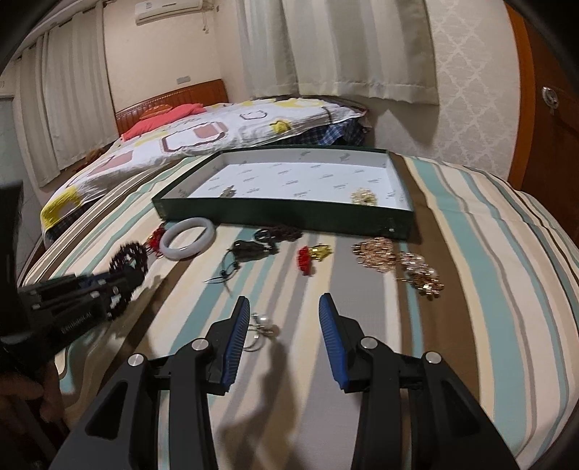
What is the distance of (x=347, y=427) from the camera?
90 millimetres

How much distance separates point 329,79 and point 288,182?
91.7 cm

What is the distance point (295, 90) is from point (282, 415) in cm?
155.6

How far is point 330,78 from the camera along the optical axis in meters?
0.832

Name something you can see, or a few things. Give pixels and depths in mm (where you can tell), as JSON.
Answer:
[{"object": "air conditioner", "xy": [169, 8]}, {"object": "patterned quilt", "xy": [202, 134], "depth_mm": 729}, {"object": "wooden headboard", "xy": [170, 97], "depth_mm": 1934}, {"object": "silver ring", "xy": [261, 330]}]

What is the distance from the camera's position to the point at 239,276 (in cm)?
19.4

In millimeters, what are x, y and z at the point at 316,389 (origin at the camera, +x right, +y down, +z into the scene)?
(20, 86, 113)

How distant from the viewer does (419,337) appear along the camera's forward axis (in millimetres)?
126

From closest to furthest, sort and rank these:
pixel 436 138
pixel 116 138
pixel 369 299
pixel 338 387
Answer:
pixel 338 387, pixel 369 299, pixel 436 138, pixel 116 138

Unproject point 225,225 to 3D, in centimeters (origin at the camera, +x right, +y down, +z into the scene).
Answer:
(-6.9, -2.7, 26.0)

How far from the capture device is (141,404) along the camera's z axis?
0.149 feet

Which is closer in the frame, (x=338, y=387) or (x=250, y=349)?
(x=338, y=387)

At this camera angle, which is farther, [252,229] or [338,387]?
[252,229]

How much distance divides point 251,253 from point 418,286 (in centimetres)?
15.4

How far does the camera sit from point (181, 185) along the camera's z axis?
333 mm

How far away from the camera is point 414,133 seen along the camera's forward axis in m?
0.732

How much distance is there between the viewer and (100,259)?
24.2 centimetres

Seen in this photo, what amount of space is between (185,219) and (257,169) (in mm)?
184
